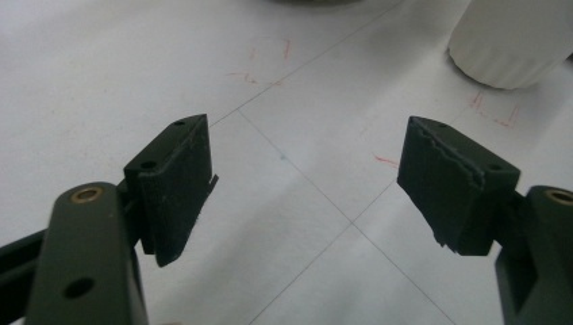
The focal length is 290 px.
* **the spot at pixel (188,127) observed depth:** 9.6 centimeters
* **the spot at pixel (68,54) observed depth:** 19.2 centimeters
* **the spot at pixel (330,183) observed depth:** 15.6 centimeters
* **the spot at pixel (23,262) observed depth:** 6.5 centimeters
